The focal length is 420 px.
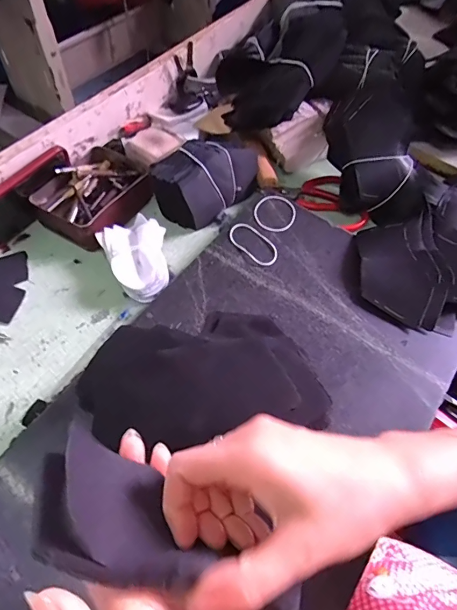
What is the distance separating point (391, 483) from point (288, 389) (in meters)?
0.125

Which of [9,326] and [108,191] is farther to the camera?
[108,191]

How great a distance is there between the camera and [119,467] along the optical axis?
24.5 cm

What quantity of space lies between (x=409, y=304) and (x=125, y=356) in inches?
12.02

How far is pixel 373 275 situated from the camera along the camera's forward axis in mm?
469

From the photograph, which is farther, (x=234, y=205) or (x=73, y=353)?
(x=234, y=205)

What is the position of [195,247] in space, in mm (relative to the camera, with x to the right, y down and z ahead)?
(-41, -74, 534)

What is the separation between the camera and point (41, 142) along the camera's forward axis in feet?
1.676

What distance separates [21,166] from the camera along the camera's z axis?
0.502 meters

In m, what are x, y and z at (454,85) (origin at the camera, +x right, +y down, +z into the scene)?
(0.335, -0.325, 0.622)

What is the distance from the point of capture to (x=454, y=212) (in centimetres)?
52.7

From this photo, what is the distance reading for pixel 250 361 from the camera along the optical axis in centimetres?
34.8

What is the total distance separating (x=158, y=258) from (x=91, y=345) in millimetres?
123

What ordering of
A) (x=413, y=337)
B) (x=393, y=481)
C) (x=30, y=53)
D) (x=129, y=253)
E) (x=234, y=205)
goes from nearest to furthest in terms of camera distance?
(x=393, y=481) → (x=413, y=337) → (x=129, y=253) → (x=234, y=205) → (x=30, y=53)

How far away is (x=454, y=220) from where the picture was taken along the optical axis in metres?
0.526

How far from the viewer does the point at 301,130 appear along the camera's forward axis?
58.0 cm

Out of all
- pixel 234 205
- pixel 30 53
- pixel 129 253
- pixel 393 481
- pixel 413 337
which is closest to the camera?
pixel 393 481

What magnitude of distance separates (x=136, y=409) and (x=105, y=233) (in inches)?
9.93

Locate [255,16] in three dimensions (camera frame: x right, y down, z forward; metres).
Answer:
(0.047, -0.500, 0.727)

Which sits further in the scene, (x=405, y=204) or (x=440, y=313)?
(x=405, y=204)

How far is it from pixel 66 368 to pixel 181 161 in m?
0.277

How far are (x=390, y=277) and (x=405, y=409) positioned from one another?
14.3 cm

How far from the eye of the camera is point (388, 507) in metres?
0.215
